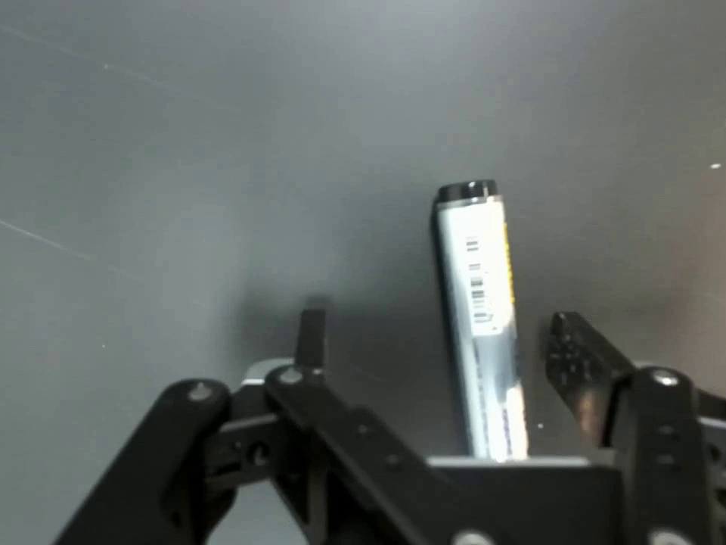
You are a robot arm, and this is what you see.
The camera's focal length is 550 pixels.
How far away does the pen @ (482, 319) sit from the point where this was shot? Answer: It's 16.1 cm away.
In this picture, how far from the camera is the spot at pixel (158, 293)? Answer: The camera is 17.6 cm from the spot at pixel (158, 293).
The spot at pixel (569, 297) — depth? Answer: Around 17.6 cm.
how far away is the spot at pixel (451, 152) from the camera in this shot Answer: The depth is 17.3 cm.
